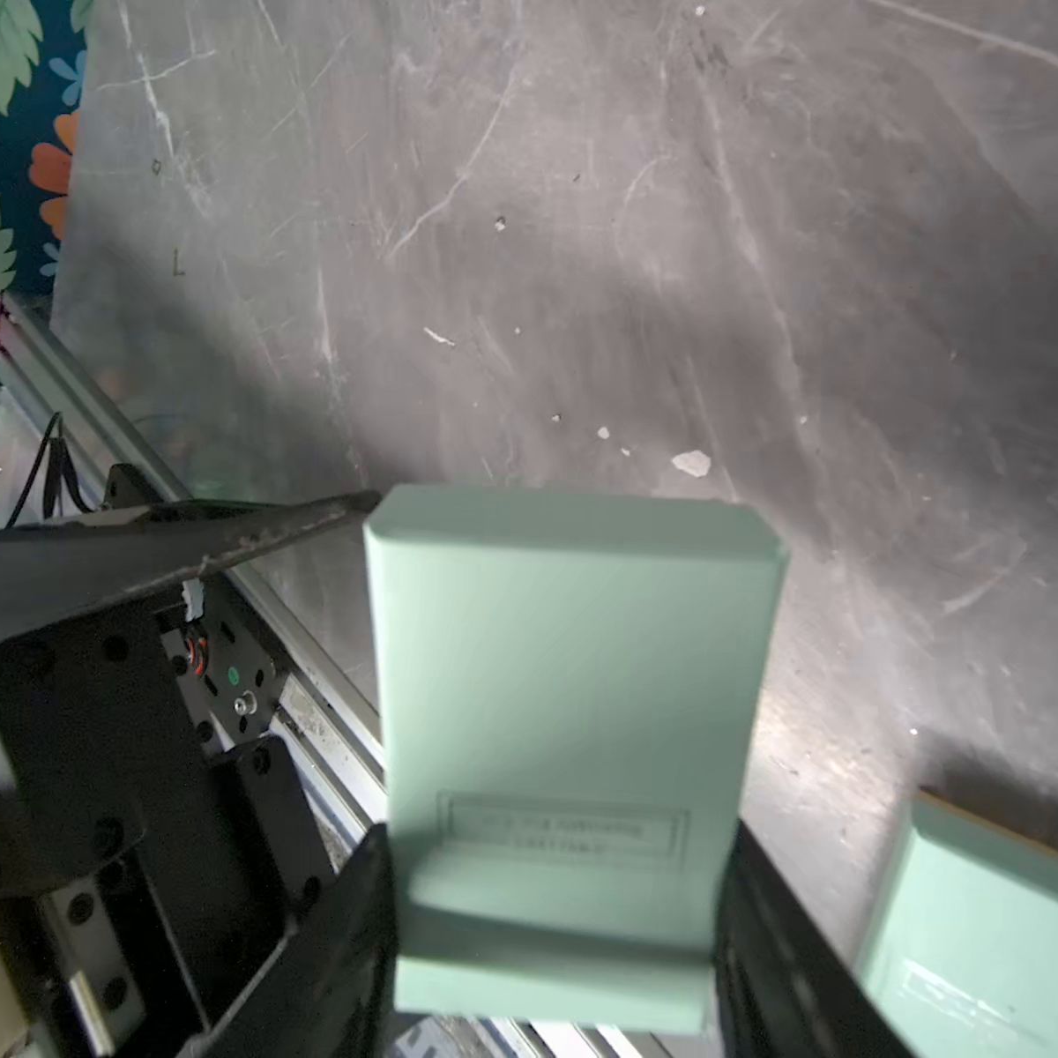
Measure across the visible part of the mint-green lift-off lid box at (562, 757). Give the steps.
Actual span ≈ 5.1 cm
Opposite edges: (386, 746), (743, 770)
Span in the image = sqrt((743 - 386)^2 + (770 - 746)^2) = 358 px
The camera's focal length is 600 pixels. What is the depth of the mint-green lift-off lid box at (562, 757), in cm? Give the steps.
Depth = focal length * actual span / span in the image = 600 * 5.1 / 358 = 8.5 cm
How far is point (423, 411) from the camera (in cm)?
27.3
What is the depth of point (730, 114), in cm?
19.3
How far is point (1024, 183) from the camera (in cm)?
15.7
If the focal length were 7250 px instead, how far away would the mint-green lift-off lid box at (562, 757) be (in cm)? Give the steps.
Depth = focal length * actual span / span in the image = 7250 * 5.1 / 358 = 103.3 cm
